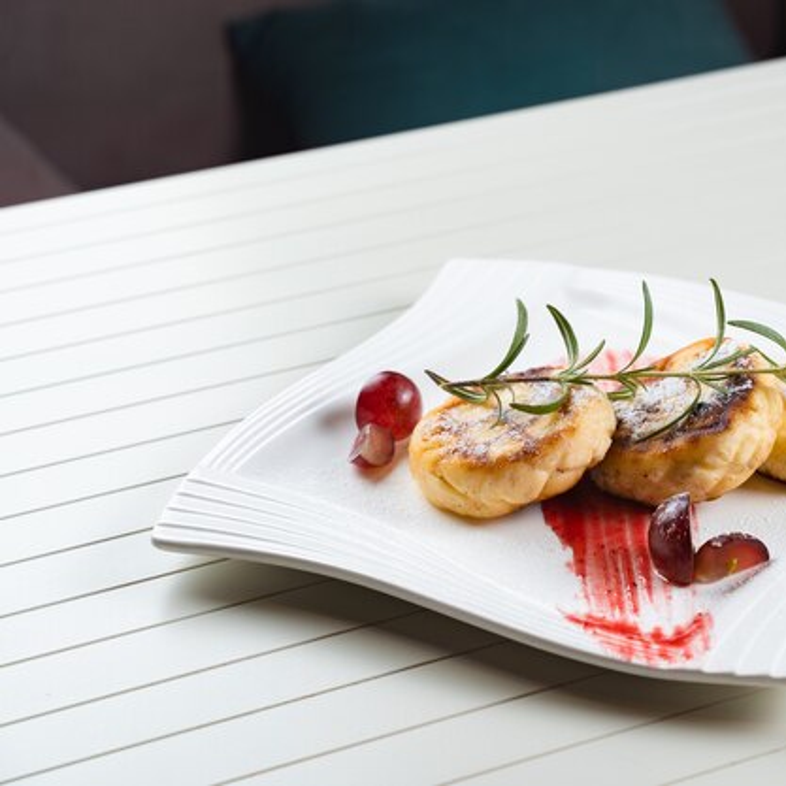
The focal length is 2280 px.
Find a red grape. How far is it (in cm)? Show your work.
Location: (673, 540)
Edges: (673, 496), (673, 583)
Size in the image = 583 − 496 = 87 px
Physical size ≈ 2.8 cm
Depth = focal length × physical size ÷ size in the image = 2280 × 2.8 ÷ 87 = 73.4 cm
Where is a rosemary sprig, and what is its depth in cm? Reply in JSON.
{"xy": [630, 374], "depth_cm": 79.2}
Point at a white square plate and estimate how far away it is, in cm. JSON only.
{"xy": [523, 555], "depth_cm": 75.5}
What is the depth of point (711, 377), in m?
0.78
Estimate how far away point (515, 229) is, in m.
1.05
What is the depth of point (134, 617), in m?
0.76
